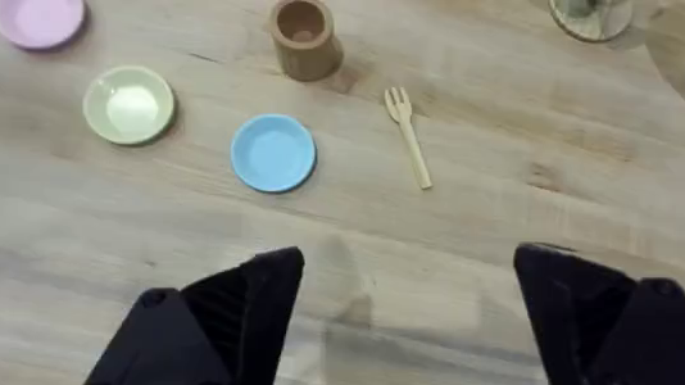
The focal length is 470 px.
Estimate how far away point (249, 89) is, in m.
0.472
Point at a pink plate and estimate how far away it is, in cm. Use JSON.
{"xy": [37, 23], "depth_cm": 45.3}
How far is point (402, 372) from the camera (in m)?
0.433
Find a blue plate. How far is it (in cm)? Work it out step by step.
Pixel: (272, 146)
Opposite edges: (231, 153), (314, 153)
Size in pixels = 314 − 231 = 83 px
Actual size ≈ 7.8 cm
Distance from the camera = focal length × actual size ÷ size in pixels = 470 × 7.8 ÷ 83 = 44.2 cm
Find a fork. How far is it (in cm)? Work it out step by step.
Pixel: (397, 102)
Opposite edges: (391, 87), (431, 186)
Size in pixels = √((431 − 391)² + (186 − 87)²) = 107 px
Actual size ≈ 11.3 cm
Distance from the camera = focal length × actual size ÷ size in pixels = 470 × 11.3 ÷ 107 = 49.6 cm
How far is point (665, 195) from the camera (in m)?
0.509
